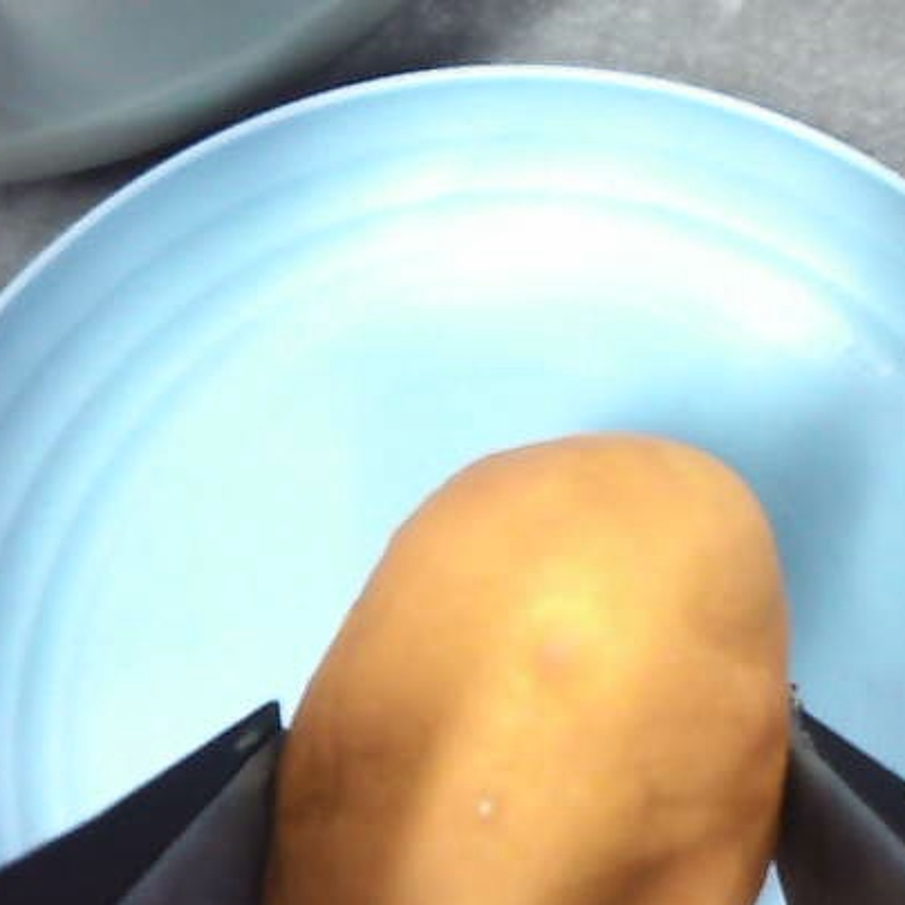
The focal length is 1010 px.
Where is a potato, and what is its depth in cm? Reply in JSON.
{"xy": [545, 717], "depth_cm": 9.4}
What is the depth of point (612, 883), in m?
0.092
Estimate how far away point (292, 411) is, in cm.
17.4
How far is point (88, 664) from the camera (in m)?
0.169
